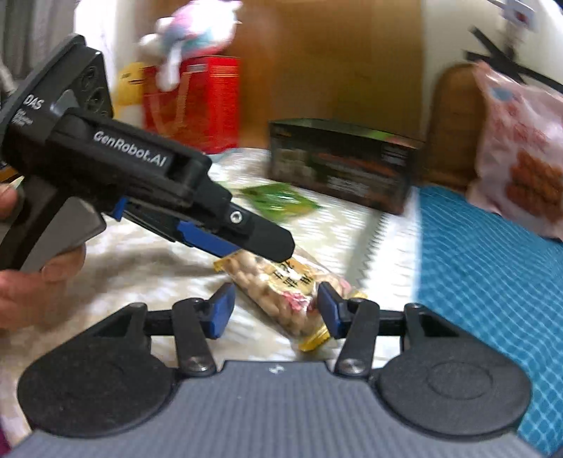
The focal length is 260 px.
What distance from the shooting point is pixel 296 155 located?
0.322 m

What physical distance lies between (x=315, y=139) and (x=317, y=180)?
5.0cm

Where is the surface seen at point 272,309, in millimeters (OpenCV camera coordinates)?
(-1, 47, 139)

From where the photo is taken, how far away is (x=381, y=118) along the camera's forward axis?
37.8cm

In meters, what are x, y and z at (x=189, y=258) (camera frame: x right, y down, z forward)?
(-0.067, 0.027, 0.198)

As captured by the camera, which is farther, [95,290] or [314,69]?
[314,69]

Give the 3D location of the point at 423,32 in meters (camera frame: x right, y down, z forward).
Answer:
(0.235, -0.304, 0.279)

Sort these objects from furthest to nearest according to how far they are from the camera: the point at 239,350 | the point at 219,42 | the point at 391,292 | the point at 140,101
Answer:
1. the point at 140,101
2. the point at 219,42
3. the point at 391,292
4. the point at 239,350

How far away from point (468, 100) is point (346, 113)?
0.212 meters

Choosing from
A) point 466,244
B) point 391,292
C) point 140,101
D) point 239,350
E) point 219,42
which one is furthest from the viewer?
point 140,101

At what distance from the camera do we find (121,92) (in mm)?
450

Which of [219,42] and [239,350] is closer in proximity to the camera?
[239,350]

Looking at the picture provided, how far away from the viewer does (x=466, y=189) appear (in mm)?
329

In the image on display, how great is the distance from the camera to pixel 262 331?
0.139 m

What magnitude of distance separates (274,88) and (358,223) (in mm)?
329

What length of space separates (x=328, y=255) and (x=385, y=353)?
96 mm

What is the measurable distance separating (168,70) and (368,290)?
0.432m

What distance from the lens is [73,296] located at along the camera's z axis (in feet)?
0.508

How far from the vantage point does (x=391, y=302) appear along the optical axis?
14.8cm

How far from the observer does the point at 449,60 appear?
281 mm

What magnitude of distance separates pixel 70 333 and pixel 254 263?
0.142 metres

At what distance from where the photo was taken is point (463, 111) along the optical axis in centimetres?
29.9

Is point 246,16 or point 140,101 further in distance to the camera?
point 140,101
